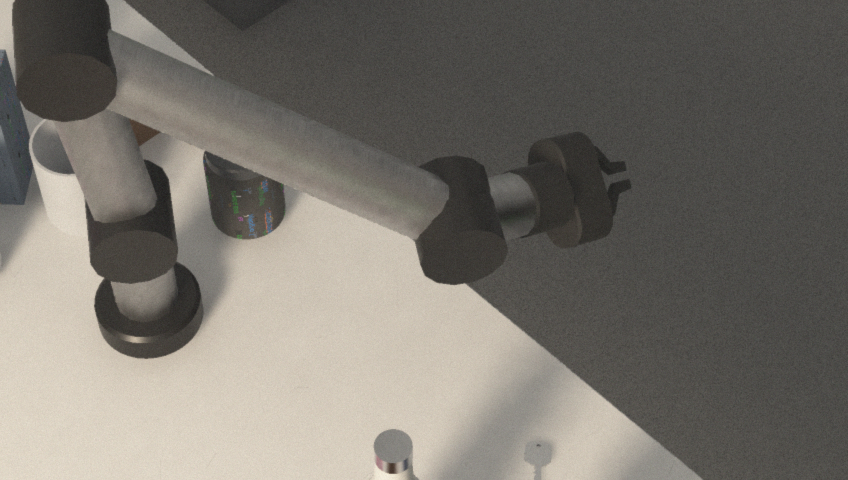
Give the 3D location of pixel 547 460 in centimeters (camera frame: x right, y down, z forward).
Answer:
(11.3, 20.2, 152.7)

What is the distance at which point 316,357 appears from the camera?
159.8cm

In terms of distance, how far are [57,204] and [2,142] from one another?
3.17 inches

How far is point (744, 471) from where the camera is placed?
2.33m

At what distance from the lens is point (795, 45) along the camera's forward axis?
282.6 cm

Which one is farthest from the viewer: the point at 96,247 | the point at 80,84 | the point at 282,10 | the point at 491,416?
the point at 282,10

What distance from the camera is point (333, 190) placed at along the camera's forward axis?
1.40 metres

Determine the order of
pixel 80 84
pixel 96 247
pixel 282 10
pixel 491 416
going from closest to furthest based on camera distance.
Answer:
1. pixel 80 84
2. pixel 96 247
3. pixel 491 416
4. pixel 282 10

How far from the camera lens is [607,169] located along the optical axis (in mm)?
1576

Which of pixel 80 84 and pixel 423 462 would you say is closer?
pixel 80 84

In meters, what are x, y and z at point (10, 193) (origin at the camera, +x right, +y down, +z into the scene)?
(-0.420, -0.047, 1.693)

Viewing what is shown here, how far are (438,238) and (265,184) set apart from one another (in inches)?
10.59

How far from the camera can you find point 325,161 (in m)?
1.38

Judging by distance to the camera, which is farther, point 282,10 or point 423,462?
point 282,10

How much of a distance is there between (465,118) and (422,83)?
0.342ft

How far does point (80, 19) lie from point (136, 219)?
22.3 cm

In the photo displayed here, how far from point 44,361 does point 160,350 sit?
0.11 m

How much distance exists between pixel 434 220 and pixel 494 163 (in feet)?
4.09

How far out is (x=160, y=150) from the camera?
1.75 m

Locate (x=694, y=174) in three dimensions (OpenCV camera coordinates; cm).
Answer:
(43.1, -10.4, 265.3)

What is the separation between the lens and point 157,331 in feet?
5.16

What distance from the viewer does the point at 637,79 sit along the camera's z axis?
277.7cm
